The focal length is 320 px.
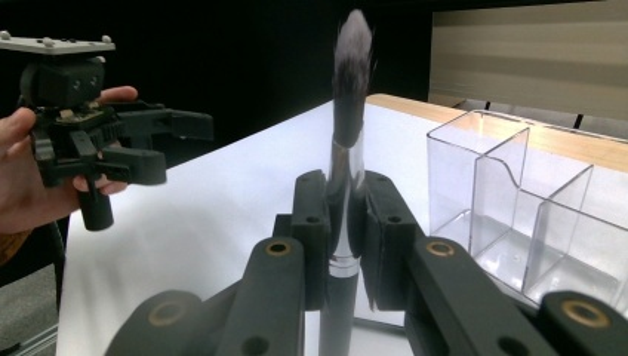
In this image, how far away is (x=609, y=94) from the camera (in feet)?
3.736

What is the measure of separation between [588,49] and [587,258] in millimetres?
1355

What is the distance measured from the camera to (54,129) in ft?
0.782

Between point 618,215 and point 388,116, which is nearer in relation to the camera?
point 618,215

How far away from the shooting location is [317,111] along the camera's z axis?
0.605 m

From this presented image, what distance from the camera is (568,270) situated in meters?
0.183

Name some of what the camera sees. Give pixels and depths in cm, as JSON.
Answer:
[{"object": "soft grey tuft", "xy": [348, 111], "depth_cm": 7.3}]

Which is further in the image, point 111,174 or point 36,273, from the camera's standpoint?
point 36,273

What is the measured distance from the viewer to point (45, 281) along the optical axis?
1.394 meters

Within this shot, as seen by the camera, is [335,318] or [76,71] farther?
[76,71]

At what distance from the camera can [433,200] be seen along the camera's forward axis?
0.856ft

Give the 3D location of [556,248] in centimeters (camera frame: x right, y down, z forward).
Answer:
(13.9, 4.1, 18.3)

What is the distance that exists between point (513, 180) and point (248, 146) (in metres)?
0.417

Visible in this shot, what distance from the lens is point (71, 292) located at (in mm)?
314

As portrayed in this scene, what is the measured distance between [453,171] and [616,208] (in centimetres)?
9.6

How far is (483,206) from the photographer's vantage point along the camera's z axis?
217 millimetres

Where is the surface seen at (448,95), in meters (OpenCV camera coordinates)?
(0.693, -0.418, 1.650)

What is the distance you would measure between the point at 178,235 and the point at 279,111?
2.488ft
